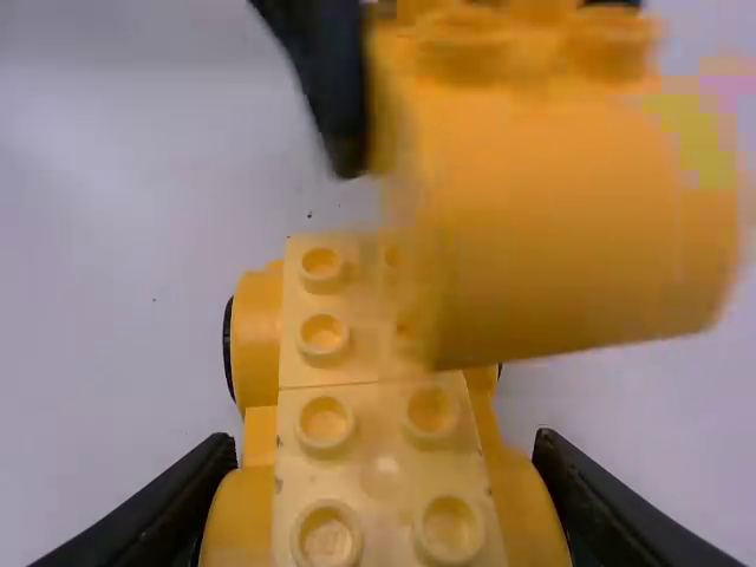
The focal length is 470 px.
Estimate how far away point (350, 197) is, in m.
0.17
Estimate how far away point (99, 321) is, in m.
0.13
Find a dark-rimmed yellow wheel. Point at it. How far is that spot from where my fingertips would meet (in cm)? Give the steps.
Where the fingertips would meet: pixel (382, 458), depth: about 9.5 cm
Dark-rimmed yellow wheel: pixel (254, 338), depth: about 8.6 cm
Forward = object depth - fingertip depth = 8.6 - 9.5 = -0.9 cm
Right of the fingertips: about -2.4 cm
Down from the fingertips: about -2.6 cm
Distance = sqrt(forward^2 + right^2 + down^2) = sqrt((-0.9)^2 + (-2.4)^2 + (-2.6)^2) = 3.7 cm
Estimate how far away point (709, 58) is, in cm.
23.9
